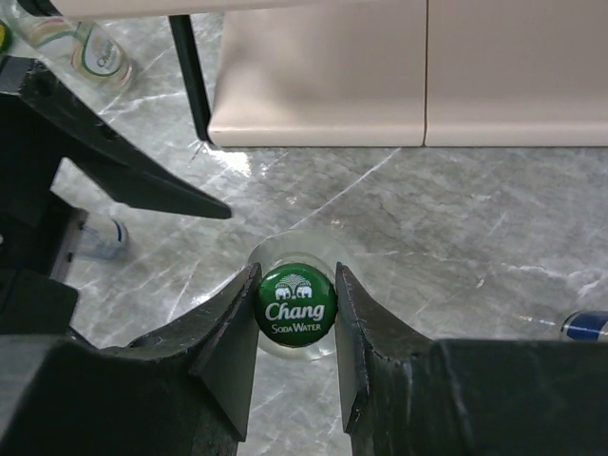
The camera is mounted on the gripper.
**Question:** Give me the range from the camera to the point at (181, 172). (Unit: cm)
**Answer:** 43.7 cm

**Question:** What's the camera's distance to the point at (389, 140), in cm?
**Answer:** 38.3 cm

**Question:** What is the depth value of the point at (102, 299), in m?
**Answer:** 0.427 m

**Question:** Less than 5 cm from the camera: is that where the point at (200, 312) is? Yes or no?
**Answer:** No

